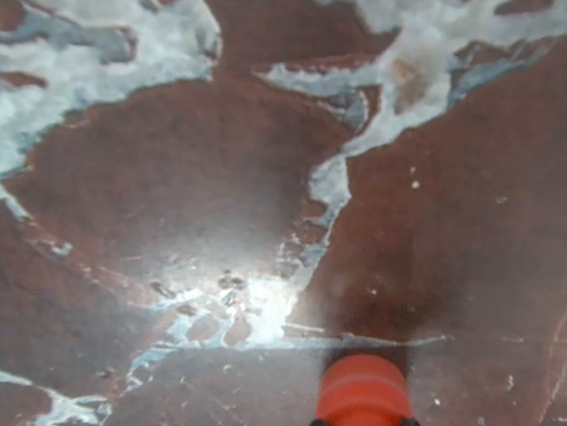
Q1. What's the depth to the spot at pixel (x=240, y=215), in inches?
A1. The spot at pixel (x=240, y=215) sits about 3.7 inches away.

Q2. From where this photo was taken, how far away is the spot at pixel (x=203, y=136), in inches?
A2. I'd estimate 3.5 inches.

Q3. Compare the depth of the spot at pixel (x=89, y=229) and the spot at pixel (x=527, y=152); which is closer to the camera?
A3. The spot at pixel (x=527, y=152) is closer to the camera.

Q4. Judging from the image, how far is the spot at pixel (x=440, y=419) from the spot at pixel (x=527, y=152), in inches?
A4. Somewhere around 3.2 inches.

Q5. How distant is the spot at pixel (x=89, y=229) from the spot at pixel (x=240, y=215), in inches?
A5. About 1.4 inches apart.

